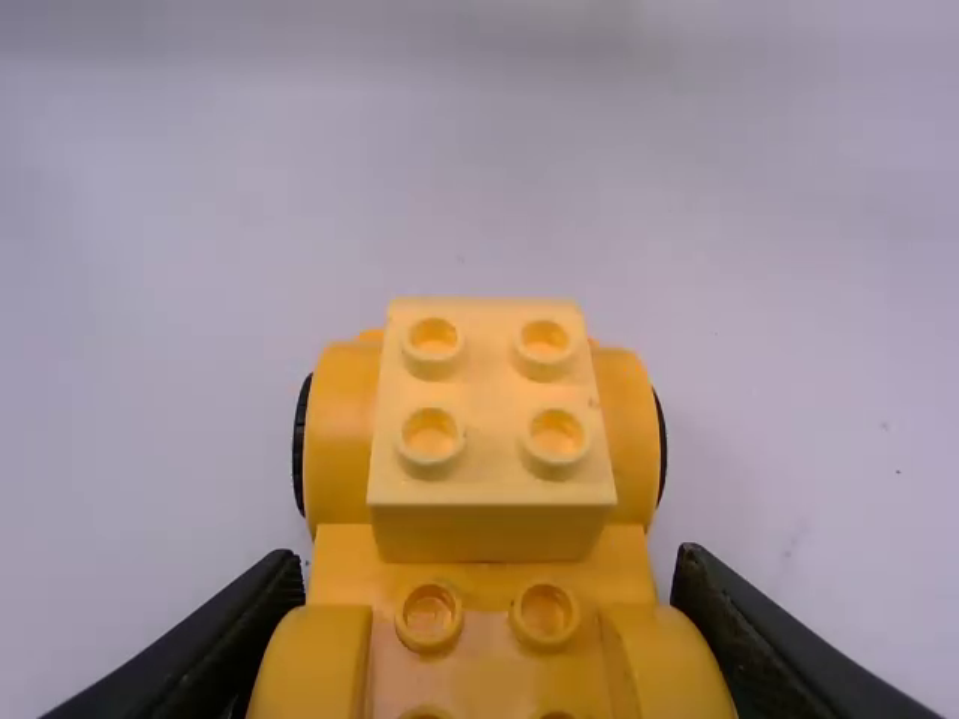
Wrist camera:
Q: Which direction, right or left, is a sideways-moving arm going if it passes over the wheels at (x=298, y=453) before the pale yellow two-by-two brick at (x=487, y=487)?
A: Right
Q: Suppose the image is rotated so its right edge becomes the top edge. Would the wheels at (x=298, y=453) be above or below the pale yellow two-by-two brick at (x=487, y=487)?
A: Below
